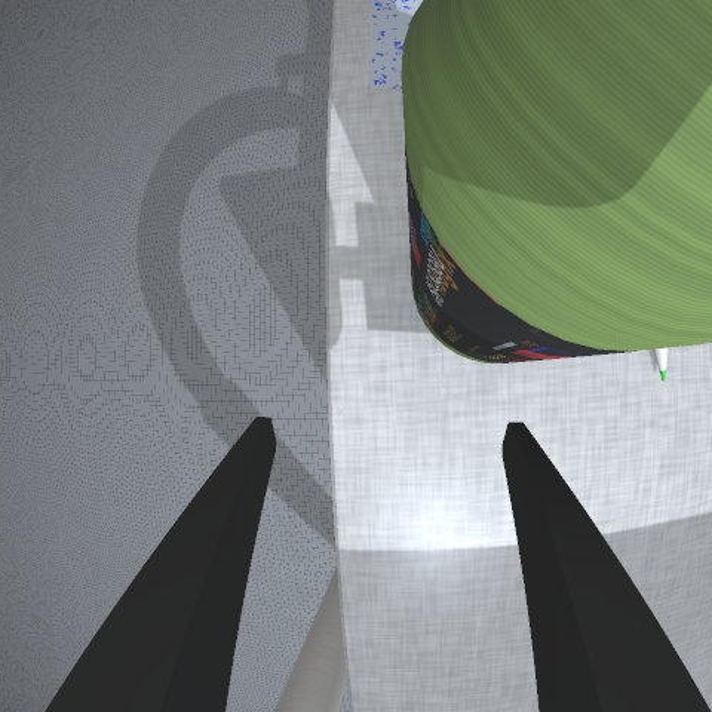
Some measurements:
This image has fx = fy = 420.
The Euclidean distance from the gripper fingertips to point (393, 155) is 12.9 centimetres.
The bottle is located 8.9 centimetres from the end effector's fingertips.
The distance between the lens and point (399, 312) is 17.0 centimetres.
